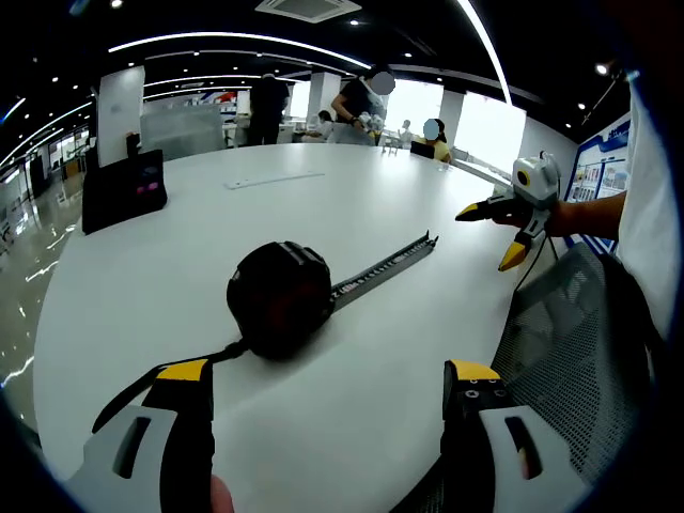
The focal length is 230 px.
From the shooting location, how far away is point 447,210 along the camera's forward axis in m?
0.59

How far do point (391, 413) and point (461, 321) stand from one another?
151 mm

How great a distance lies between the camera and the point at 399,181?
763 mm

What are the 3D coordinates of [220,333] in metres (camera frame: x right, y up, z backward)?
(-0.112, -0.072, -0.192)

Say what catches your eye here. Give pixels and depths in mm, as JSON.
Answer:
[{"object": "case", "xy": [279, 296], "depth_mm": 145}]

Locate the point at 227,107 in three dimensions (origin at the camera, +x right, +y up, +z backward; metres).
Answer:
(-3.051, 4.262, -4.734)

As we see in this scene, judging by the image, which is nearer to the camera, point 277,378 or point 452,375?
point 452,375

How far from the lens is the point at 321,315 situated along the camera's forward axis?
201 mm

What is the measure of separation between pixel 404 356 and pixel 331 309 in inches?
3.43

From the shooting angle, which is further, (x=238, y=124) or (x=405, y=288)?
(x=238, y=124)

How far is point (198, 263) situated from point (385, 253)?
0.905 feet

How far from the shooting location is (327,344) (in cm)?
20.6

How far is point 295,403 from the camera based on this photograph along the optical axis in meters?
0.15

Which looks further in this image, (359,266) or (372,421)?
(359,266)

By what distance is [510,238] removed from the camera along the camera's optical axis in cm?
51.7

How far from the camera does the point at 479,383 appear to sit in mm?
74

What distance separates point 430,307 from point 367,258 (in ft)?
0.38

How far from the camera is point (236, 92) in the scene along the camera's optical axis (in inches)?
189.84
